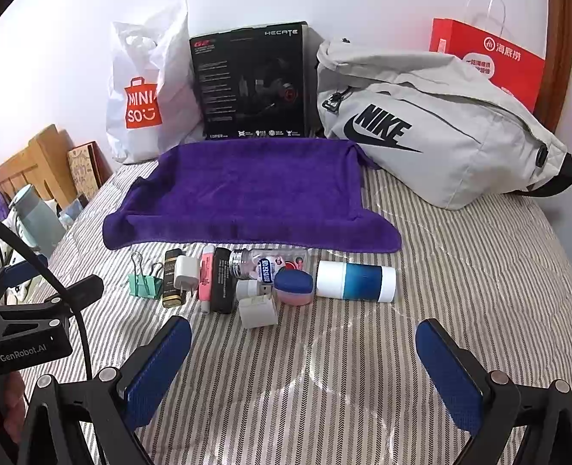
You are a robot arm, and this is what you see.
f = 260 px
What's the camera depth reading for the small white bottle at [250, 288]? Reply in plain English.
Answer:
That's 25.0 cm.
camera to the blue-lidded pink jar at [294, 288] distance pls
Reply in plain English.
Answer:
23.8 cm or so.
Would you say the spot at [430, 281] sits under 53 cm away from the camera?
Answer:
yes
Distance of the spot at [431, 127] relative to the small white bottle at [250, 288]? Reply in plain English.
Answer:
Looks like 29.7 cm.
Quick sanity check: the spot at [311, 31] more than 30 cm out from the camera?
Answer:
yes
How much distance separates the camera from the spot at [103, 309]? Reply in plain English.
Answer:
Depth: 26.3 cm.
